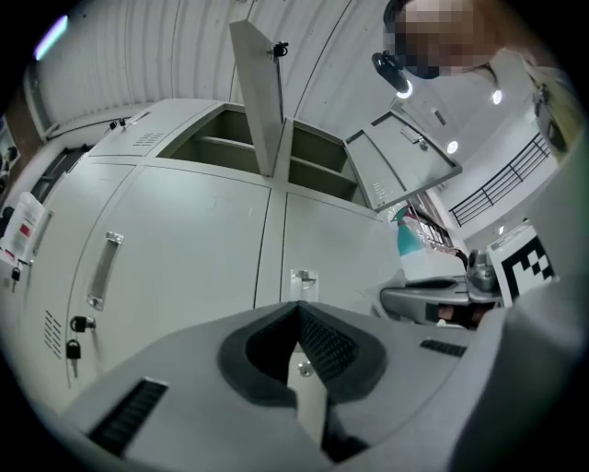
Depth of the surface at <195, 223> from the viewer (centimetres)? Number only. 16.9
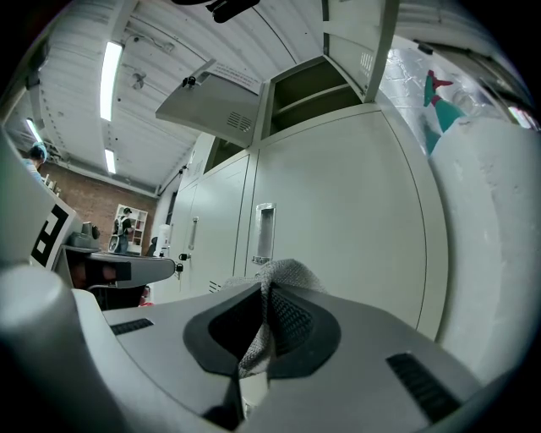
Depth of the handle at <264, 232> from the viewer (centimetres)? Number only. 21.7
